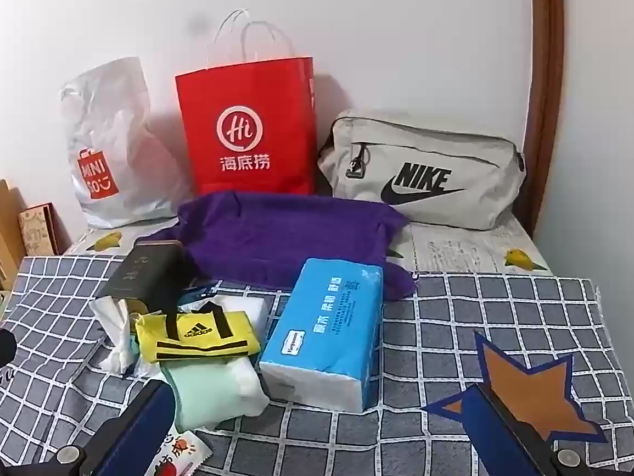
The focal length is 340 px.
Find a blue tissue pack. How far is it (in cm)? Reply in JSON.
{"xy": [315, 359], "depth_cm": 27.3}
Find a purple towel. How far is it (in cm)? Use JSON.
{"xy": [251, 238], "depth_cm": 52.6}
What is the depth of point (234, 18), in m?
0.502
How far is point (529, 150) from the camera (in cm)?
60.3
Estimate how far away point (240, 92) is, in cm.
49.3
